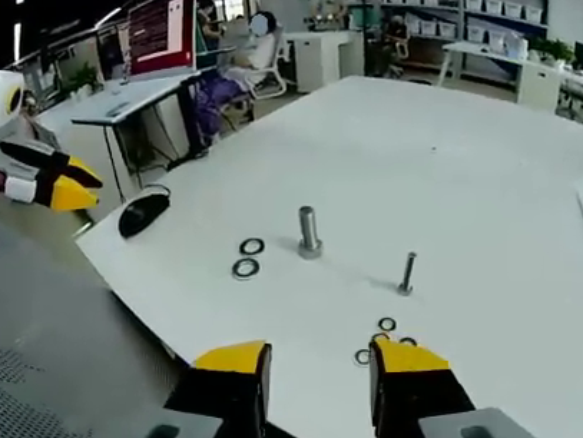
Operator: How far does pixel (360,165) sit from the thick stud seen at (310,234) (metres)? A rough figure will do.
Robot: ~0.25 metres.
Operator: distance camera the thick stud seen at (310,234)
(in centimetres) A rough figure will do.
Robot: ~37 centimetres.
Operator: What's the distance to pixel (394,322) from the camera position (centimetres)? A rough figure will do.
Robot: ~29 centimetres.
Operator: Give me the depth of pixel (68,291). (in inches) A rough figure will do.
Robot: ~15 inches.
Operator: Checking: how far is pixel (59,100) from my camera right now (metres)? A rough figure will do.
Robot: ~2.64 metres.
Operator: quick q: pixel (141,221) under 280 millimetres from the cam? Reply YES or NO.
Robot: NO.
